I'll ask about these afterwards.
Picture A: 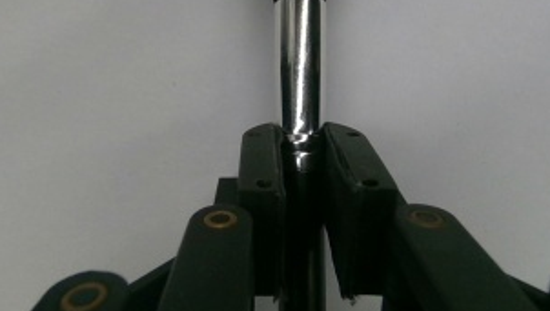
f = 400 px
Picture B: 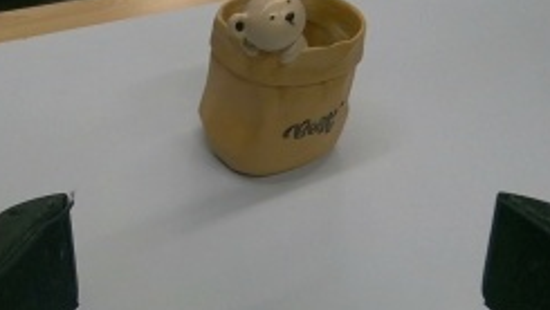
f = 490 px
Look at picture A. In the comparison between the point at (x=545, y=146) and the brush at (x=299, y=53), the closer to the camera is the brush at (x=299, y=53).
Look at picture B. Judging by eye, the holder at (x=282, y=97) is 242 mm from the camera.
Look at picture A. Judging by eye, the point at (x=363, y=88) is 128 mm from the camera.
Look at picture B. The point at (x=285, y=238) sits 244 mm from the camera.
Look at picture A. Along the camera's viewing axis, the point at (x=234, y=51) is 128 mm out.
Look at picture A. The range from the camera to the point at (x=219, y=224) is 69 mm.
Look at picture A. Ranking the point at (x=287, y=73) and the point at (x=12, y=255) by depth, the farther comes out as the point at (x=12, y=255).
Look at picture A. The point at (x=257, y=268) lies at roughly 77 mm from the camera.
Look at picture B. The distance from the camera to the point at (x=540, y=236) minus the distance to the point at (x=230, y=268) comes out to -143 mm.
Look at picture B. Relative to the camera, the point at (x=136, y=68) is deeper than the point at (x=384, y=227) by 87 mm.
